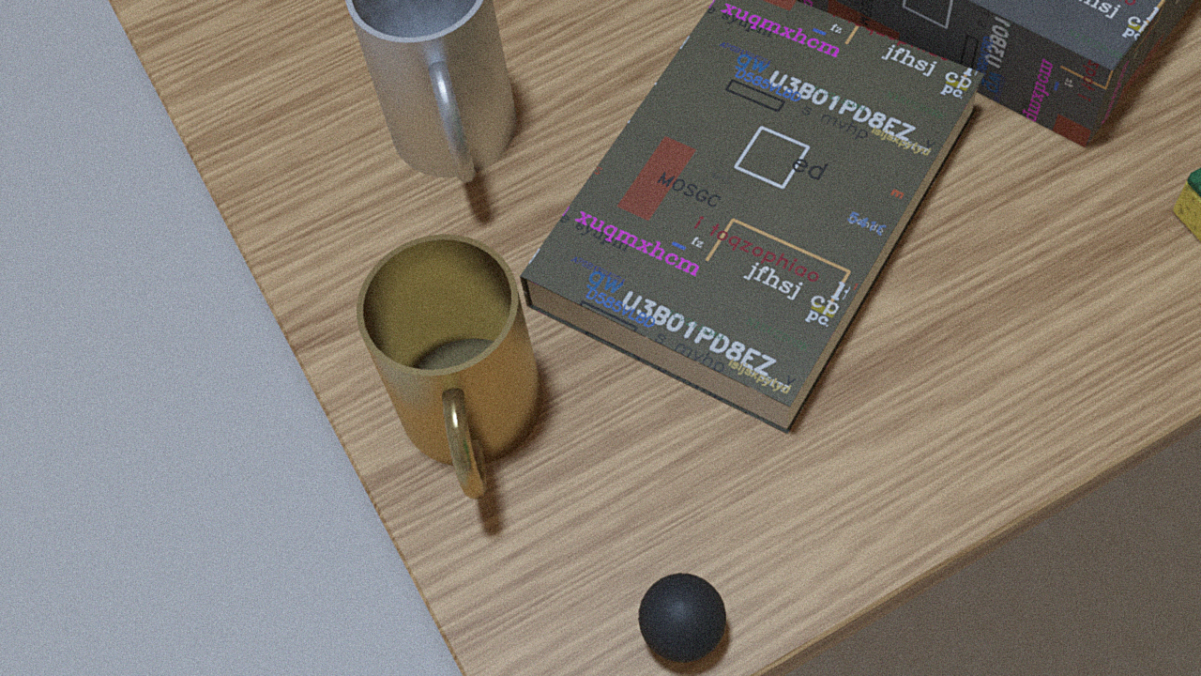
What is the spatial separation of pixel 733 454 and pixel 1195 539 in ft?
2.62

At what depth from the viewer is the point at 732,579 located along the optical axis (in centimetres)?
68.7

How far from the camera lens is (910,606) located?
1332 millimetres

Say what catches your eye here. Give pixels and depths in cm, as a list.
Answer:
- ball (682,617): 63.9 cm
- book (753,201): 74.9 cm

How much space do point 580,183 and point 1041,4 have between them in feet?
0.85

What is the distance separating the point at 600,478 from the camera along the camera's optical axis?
0.72 meters

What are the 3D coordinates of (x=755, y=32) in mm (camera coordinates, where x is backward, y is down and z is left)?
(-802, -168, -85)

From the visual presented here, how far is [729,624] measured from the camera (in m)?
0.68

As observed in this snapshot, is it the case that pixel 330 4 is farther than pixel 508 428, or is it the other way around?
pixel 330 4

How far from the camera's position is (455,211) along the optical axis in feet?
2.62

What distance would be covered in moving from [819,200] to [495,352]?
203mm

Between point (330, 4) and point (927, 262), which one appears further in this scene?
point (330, 4)

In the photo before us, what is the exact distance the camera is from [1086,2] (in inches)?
29.53

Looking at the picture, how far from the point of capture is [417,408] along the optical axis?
0.67 meters

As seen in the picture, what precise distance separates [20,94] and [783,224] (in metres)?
1.25

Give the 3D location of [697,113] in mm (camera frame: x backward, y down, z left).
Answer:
(-779, -120, -52)

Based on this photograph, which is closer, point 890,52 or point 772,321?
point 772,321

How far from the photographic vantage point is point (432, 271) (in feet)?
2.28
